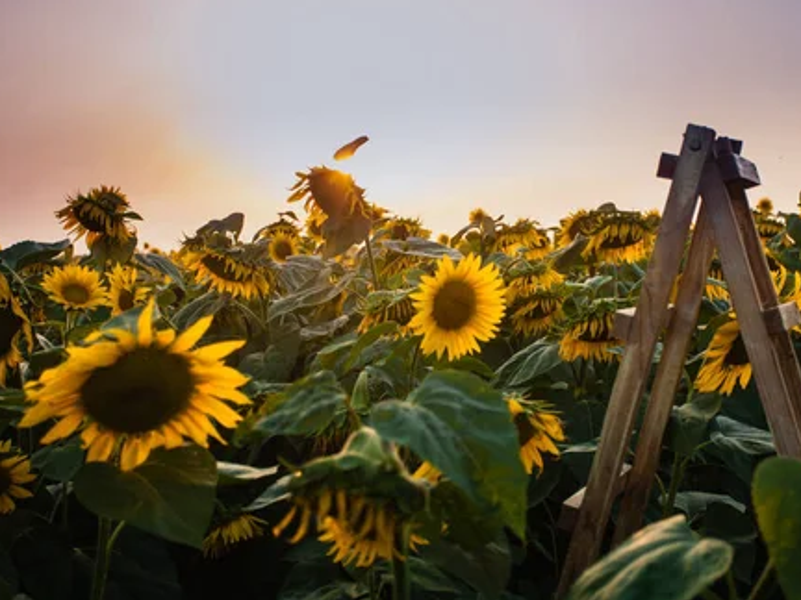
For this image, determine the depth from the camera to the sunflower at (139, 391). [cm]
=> 80.6 cm
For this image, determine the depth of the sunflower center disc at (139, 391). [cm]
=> 80.6 cm
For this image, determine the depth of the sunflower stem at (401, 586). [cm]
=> 78.5 cm
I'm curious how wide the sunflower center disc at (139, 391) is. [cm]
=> 11.5 cm
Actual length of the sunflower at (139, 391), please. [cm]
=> 22.8 cm
